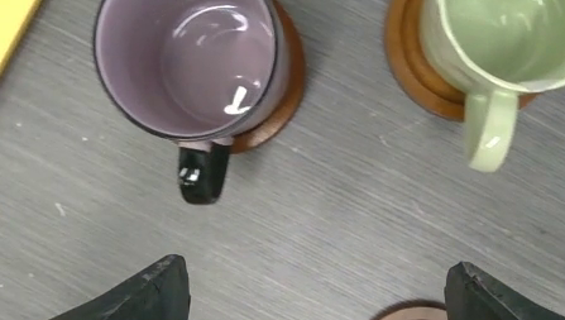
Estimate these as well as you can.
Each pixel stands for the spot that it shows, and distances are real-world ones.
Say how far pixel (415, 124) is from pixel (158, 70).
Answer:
In the real scene, pixel (415, 124) and pixel (158, 70) are separated by 16.1 cm, point to point.
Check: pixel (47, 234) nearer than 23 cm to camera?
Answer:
no
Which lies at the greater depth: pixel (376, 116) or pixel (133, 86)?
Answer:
Out of pixel (376, 116) and pixel (133, 86), the one further from the camera is pixel (376, 116).
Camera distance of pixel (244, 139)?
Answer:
Pixel (244, 139) is at a depth of 35.1 cm.
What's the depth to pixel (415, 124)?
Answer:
The distance from the camera to pixel (415, 124) comes out to 34.8 cm.
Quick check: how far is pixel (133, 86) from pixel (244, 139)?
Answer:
The distance separating pixel (133, 86) and pixel (244, 139) is roughly 8.2 cm.
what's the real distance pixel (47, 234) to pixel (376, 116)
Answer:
Between pixel (47, 234) and pixel (376, 116), the distance is 23.4 cm.
